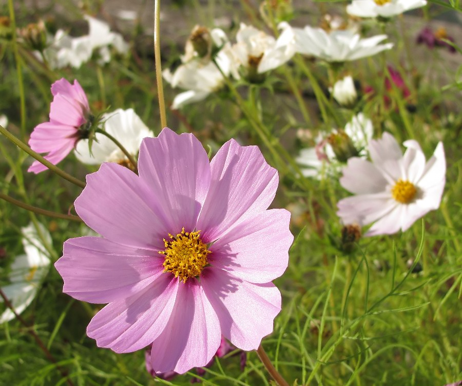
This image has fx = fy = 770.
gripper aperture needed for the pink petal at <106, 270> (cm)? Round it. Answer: 2 cm
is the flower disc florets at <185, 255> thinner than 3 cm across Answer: yes
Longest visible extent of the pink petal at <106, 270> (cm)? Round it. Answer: 3 cm
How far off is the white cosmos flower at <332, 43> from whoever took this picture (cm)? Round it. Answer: 42 cm
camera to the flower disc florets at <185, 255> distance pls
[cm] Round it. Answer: 25 cm
